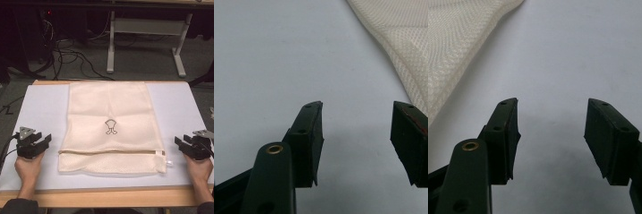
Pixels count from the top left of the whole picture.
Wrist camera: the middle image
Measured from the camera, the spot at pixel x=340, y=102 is sixteen centimetres away.
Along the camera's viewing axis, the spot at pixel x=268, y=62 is nineteen centimetres out.
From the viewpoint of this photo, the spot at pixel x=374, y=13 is twenty-five centimetres away.
